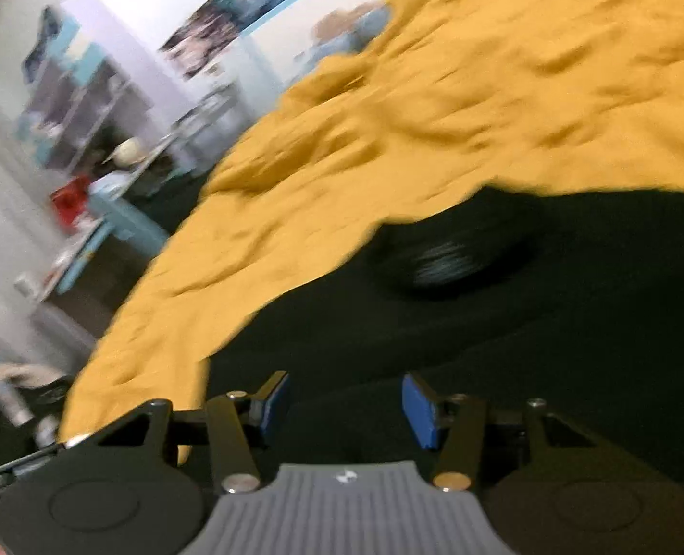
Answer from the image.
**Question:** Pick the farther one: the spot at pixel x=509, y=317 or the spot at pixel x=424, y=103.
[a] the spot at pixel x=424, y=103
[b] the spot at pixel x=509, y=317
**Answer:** a

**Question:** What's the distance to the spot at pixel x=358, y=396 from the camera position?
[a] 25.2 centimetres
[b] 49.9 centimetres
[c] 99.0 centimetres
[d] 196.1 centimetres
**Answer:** a

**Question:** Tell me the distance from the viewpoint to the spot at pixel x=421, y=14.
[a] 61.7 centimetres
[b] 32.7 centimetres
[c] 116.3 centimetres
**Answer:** a

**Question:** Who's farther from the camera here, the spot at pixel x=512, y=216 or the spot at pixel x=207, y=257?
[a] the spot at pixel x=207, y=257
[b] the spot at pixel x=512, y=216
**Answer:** a

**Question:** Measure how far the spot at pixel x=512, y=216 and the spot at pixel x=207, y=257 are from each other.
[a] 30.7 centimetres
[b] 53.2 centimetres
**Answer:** b

